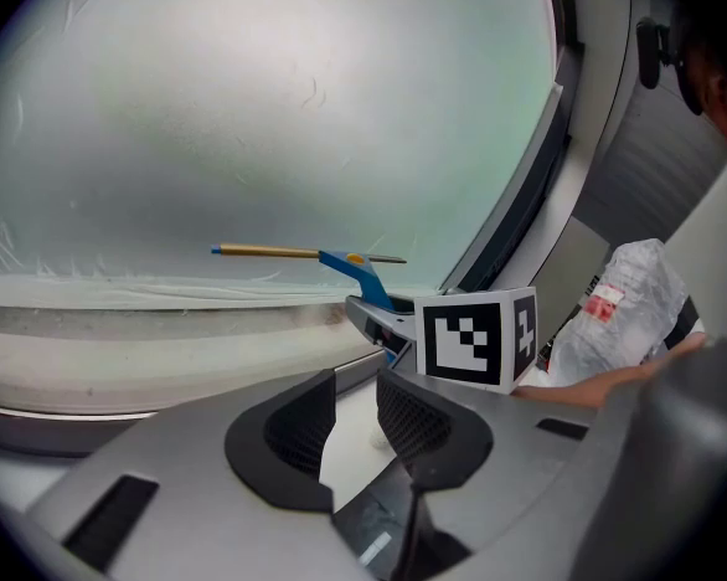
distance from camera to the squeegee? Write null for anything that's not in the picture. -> approximately 23.6 cm
